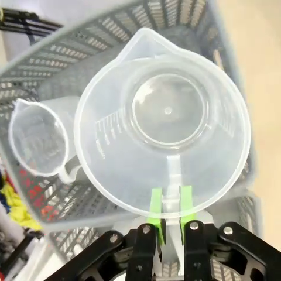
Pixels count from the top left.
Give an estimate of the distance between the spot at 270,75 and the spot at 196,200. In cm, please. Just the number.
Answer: 27.3
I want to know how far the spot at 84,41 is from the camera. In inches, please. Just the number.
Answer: 9.4
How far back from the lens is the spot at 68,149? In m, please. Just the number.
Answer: 0.244
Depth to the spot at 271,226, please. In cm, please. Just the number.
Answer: 35.5
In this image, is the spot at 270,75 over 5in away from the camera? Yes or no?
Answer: yes
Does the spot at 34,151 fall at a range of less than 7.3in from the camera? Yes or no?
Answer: no
